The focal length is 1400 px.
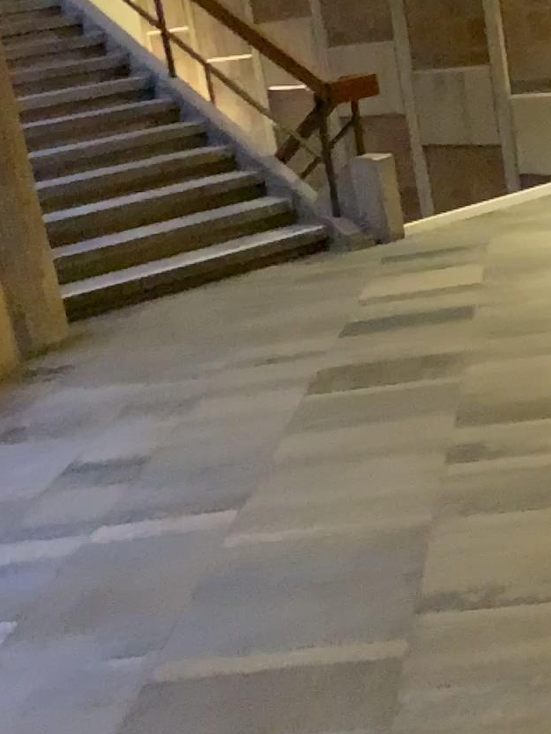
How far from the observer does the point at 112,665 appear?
10.8 feet

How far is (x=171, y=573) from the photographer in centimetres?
376

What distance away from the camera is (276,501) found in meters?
4.12

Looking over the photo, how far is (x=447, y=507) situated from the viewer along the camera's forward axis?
382cm

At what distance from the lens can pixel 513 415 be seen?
447cm
